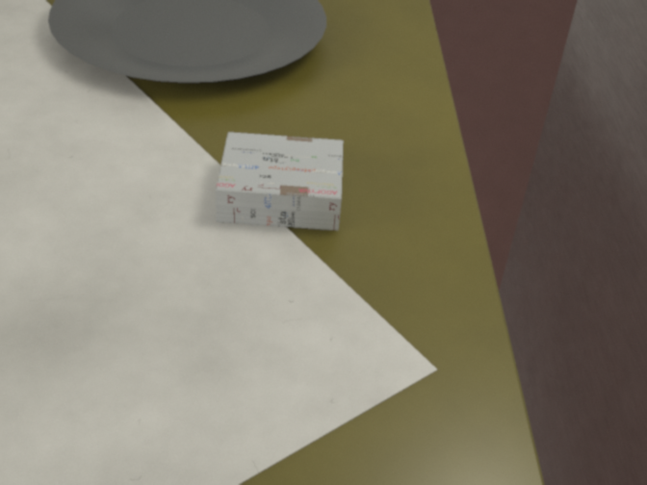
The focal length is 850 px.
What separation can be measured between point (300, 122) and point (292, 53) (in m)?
0.084

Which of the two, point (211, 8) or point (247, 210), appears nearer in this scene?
point (247, 210)

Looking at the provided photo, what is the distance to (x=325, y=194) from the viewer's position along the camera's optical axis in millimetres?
555

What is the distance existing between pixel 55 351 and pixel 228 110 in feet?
0.902

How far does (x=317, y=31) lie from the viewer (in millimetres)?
756

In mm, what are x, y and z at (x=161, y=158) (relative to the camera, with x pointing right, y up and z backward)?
(-119, 62, -623)

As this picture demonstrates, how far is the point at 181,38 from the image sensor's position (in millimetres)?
758

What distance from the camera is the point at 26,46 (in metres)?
0.737

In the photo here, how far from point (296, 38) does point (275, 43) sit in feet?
0.061

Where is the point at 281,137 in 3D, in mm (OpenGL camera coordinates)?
(-30, 75, -604)

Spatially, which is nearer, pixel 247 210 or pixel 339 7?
pixel 247 210

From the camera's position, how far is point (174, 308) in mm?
507

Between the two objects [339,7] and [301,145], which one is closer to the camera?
[301,145]

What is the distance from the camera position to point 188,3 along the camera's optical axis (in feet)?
2.665

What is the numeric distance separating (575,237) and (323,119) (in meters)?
0.371

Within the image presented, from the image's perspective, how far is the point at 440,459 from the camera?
0.437 metres

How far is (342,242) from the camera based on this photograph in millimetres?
565
